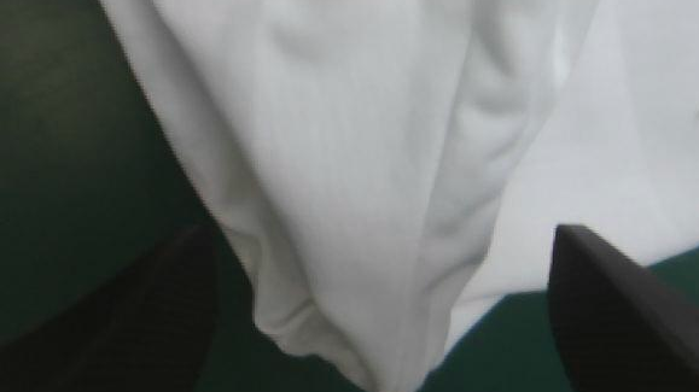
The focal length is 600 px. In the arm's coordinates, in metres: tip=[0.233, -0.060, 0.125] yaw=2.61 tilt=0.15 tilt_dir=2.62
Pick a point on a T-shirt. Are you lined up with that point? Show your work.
T-shirt: at (386, 115)
Spot straight below the gripper: (382, 239)
Gap right in the image ≈ 0.004 m
Gap up in the image ≈ 0.025 m
Image right, in the arm's axes = (cos(yaw), sin(yaw)) = (cos(2.61), sin(2.61)) = (-0.862, 0.507)
Image up, in the arm's axes = (-sin(yaw), cos(yaw)) = (-0.507, -0.862)
Move = gap right * image right + gap up * image up = 0.004 * (-0.862, 0.507) + 0.025 * (-0.507, -0.862) = (-0.016, -0.020) m
Goal = tip + move = (0.233, -0.060) + (-0.016, -0.020) = (0.217, -0.080) m
Length of the move = sqrt((-0.016)^2 + (-0.020)^2) = 0.026 m
Lined up (within 0.02 m)? 0.026 >= 0.02, so no
